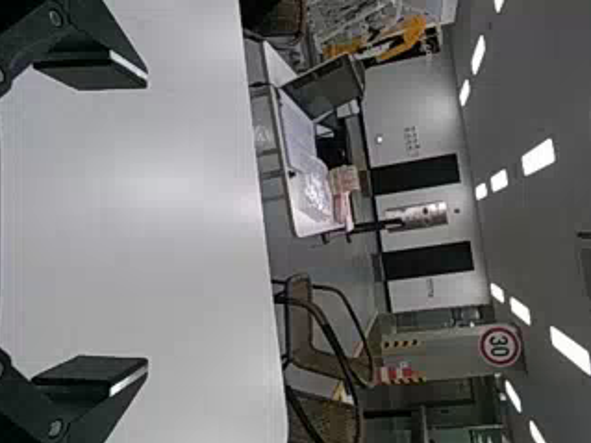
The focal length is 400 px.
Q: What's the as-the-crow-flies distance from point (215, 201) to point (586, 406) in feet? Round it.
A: 18 ft
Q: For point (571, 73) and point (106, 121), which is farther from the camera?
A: Point (571, 73)
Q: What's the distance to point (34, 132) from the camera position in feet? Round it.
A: 1 ft
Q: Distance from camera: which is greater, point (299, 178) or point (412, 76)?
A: Point (412, 76)
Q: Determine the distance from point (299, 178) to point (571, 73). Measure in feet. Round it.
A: 12 ft
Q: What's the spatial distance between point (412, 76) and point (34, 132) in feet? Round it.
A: 33 ft
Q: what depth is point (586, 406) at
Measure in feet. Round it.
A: 14 ft
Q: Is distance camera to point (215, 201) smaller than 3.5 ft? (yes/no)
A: Yes
